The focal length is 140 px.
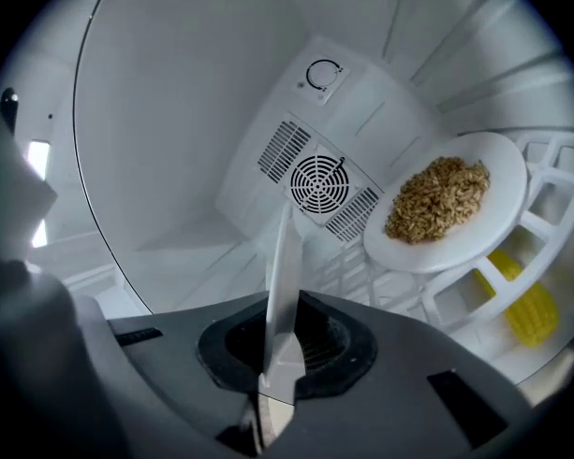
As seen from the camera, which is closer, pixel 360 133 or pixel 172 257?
pixel 360 133

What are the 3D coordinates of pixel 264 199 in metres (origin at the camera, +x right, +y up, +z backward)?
(-0.037, 0.050, -0.230)

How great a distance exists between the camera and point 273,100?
0.490 ft

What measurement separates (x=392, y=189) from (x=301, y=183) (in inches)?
4.71

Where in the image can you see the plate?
[283,268]

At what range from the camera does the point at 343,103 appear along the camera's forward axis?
0.419ft

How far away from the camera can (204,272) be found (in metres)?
0.194

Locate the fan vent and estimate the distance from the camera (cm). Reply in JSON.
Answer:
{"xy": [320, 184], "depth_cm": 17.7}

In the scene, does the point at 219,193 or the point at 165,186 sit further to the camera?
the point at 219,193

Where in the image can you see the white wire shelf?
[540,178]

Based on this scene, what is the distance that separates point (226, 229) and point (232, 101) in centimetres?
20.9

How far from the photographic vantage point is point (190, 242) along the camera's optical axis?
0.671 ft

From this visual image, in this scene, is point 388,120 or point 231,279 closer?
point 388,120

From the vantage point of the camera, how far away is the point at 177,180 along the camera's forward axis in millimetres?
144

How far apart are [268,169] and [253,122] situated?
7.3 centimetres

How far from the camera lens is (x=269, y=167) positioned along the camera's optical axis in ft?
0.662

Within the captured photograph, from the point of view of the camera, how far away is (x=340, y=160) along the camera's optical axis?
15.9 cm

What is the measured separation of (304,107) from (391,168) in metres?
0.135

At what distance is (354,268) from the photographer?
211 millimetres

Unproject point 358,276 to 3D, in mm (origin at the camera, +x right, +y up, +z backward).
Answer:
(117, -78, -213)
